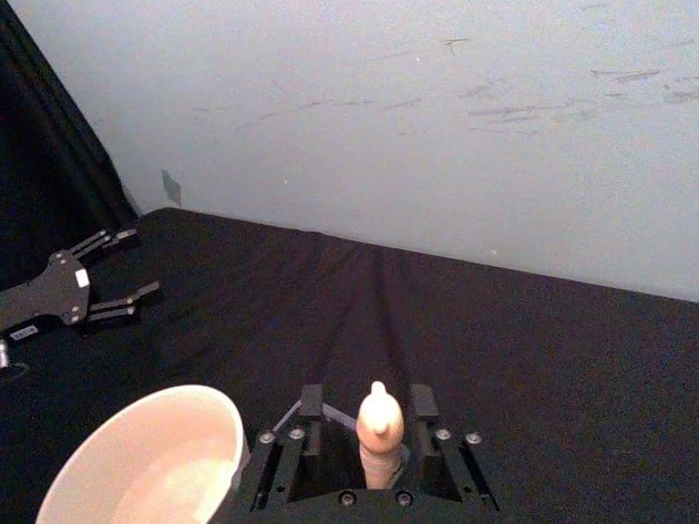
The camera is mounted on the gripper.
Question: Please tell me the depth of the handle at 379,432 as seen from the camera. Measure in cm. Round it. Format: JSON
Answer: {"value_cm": 14}

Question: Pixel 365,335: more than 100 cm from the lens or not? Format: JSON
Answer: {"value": false}

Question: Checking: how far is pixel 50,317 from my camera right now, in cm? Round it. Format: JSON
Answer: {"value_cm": 35}

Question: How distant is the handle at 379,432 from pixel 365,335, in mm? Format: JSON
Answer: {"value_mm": 275}

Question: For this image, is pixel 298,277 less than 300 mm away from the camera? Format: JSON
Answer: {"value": false}

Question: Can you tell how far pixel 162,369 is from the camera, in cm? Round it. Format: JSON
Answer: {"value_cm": 45}

